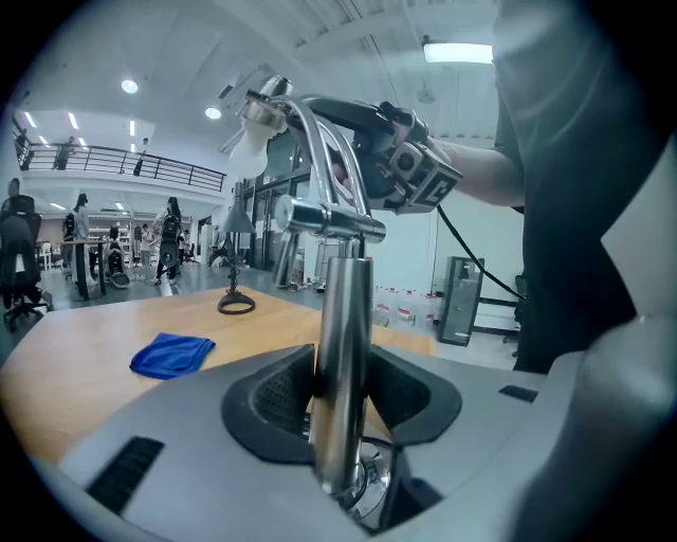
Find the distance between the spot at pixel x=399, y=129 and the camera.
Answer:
Its depth is about 0.13 m.
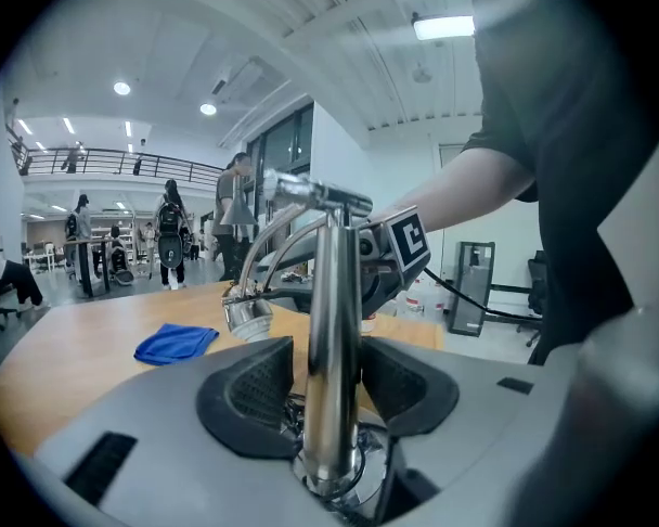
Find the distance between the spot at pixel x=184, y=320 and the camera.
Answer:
Its depth is about 0.37 m.
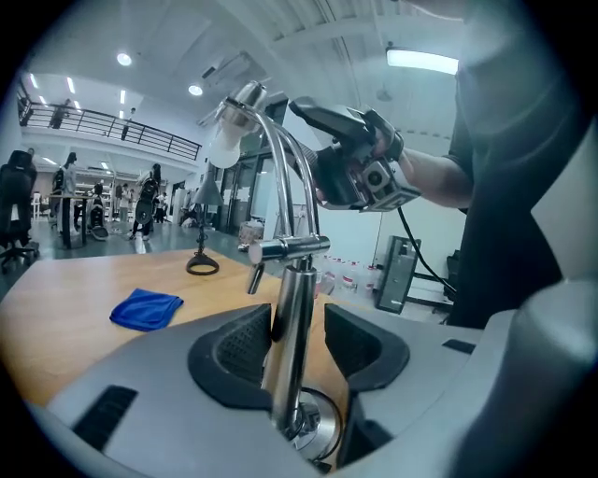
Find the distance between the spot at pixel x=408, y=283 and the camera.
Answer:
Its depth is about 1.67 m.
